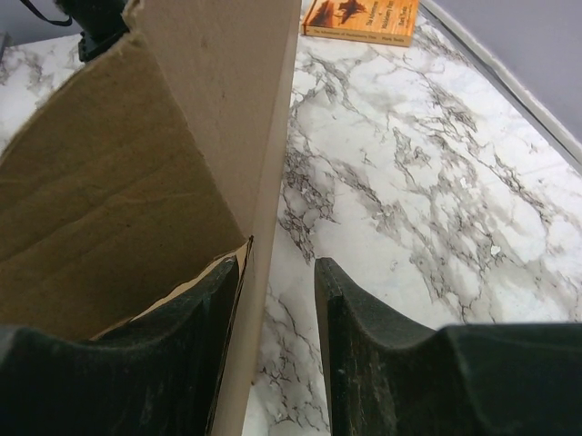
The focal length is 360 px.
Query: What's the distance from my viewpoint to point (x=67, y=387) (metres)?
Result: 0.040 metres.
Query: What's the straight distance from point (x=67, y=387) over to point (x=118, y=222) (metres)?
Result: 0.066 metres.
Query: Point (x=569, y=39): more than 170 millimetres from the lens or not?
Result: Yes.
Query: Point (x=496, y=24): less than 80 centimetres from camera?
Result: Yes.
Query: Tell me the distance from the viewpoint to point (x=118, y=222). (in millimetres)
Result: 99 millimetres.
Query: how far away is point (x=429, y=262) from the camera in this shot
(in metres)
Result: 0.350 metres.
